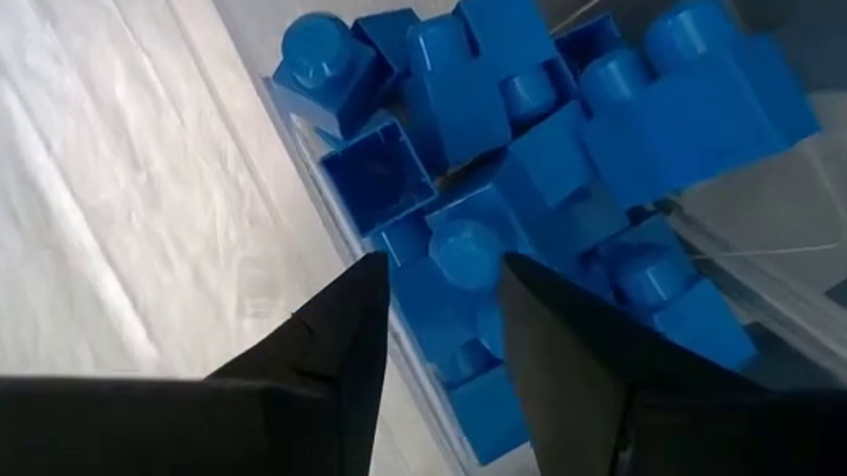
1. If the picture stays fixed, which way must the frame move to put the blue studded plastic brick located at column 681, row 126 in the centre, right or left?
right
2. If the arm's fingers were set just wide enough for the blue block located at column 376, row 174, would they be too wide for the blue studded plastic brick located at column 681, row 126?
no
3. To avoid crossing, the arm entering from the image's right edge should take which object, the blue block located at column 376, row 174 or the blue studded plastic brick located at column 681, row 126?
the blue studded plastic brick
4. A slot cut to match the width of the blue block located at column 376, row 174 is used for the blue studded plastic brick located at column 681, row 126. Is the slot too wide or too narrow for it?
too narrow
